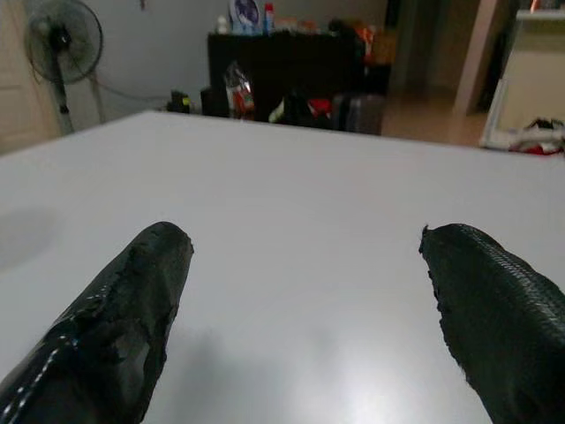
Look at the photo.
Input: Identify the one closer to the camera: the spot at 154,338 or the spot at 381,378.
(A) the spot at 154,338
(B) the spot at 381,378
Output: A
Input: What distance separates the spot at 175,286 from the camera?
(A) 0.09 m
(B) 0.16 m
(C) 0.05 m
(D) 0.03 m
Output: A
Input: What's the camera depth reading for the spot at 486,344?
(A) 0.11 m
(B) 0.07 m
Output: B
